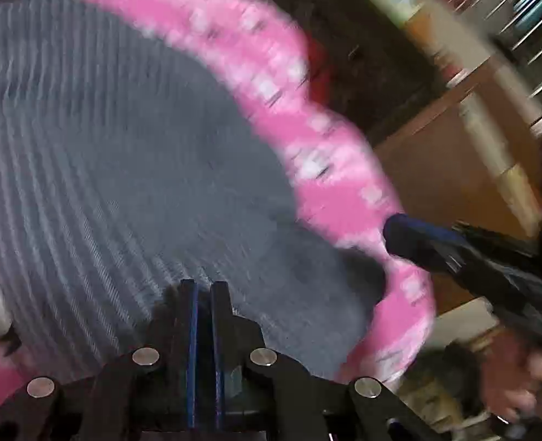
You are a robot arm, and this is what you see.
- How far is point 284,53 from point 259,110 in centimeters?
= 26
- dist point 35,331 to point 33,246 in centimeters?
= 4
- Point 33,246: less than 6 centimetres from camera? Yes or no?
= no
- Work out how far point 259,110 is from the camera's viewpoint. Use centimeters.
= 43
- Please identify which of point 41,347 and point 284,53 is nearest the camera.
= point 41,347
